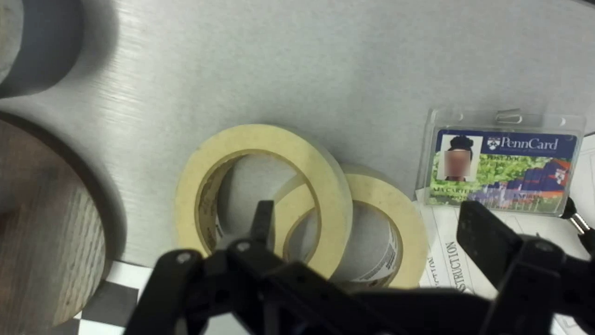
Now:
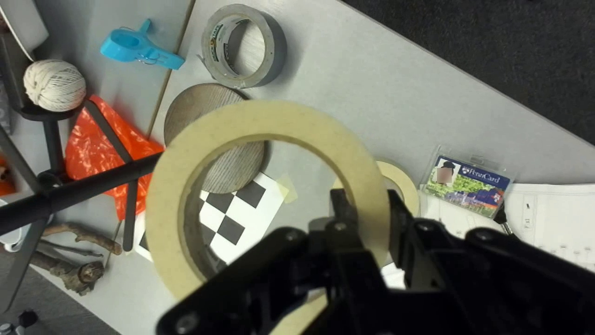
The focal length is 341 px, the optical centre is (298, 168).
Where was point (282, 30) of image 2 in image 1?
out of view
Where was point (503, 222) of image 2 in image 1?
[572, 215]
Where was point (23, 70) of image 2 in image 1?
out of view
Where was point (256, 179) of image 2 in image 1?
[112, 277]
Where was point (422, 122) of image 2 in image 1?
[400, 76]
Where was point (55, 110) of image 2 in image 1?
out of view
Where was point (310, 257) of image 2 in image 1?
on the gripper
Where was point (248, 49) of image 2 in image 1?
out of view
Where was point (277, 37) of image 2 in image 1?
out of view
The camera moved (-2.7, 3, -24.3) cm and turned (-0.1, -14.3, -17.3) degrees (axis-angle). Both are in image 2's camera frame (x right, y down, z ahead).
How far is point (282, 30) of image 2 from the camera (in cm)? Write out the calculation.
In image 1: out of view, so can't triangulate
Estimated depth ≈ 46.7 cm
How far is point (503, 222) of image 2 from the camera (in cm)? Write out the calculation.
In image 1: (572, 215)
Lens distortion: small
Without the rotation = (572, 215) rotated by (0.1, 14.3, 17.3) degrees = (712, 345)
Shift in x = 712 - 503 = 209 px
Pixels from centre = 712 - 298 = 414 px
Depth = (focal length · move right - pixels from centre · move ahead) / shift = (341 · (-2.7) - 414 · (-24.3)) / 209 = (-920.7 - (-10060.2)) / 209 = 9139.5 / 209 = 43.7 cm
